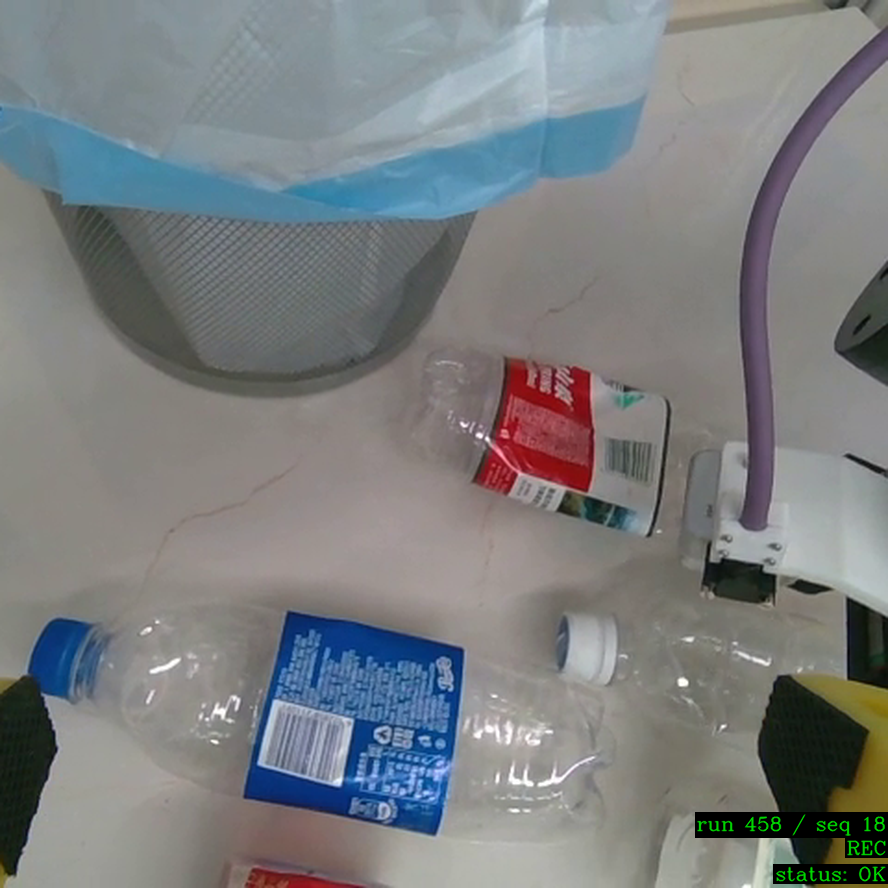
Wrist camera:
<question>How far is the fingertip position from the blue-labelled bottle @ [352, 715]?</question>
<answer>roughly 20.0 centimeters</answer>
